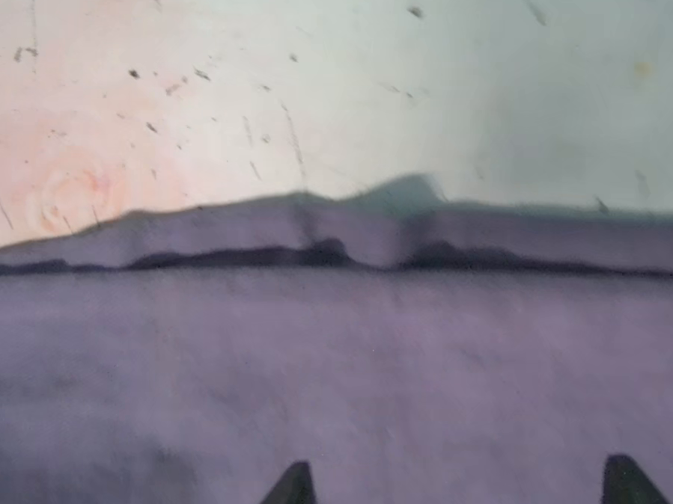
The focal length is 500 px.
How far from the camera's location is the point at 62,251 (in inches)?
8.59

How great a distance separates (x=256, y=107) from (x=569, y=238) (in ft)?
0.397

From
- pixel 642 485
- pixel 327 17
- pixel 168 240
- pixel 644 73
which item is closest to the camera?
pixel 642 485

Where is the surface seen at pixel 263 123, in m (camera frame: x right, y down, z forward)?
(-0.024, -0.045, 0.192)

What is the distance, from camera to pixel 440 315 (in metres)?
0.176

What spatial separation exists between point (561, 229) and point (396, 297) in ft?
0.203

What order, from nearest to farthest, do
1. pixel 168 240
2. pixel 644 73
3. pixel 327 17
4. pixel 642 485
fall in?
pixel 642 485 → pixel 644 73 → pixel 327 17 → pixel 168 240

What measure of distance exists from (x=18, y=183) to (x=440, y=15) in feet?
0.560

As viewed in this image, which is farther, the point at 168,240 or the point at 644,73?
the point at 168,240

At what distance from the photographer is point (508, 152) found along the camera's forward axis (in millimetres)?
166

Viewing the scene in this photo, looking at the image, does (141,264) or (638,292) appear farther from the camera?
(141,264)

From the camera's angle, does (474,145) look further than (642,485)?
Yes

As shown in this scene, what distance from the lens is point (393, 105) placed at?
17.7 cm

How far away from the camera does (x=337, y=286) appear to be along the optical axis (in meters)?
0.187

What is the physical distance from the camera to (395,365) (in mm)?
181

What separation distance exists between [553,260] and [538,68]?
0.207ft

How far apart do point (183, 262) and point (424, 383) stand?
9.8 centimetres

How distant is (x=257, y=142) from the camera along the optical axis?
0.634ft

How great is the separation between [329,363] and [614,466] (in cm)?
11.4

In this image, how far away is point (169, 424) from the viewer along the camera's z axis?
0.207m

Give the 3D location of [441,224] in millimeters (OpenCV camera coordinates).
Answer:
(38, -9, 174)

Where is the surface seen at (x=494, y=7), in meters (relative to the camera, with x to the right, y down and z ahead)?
(0.056, -0.080, 0.164)

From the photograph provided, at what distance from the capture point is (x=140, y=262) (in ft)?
0.690
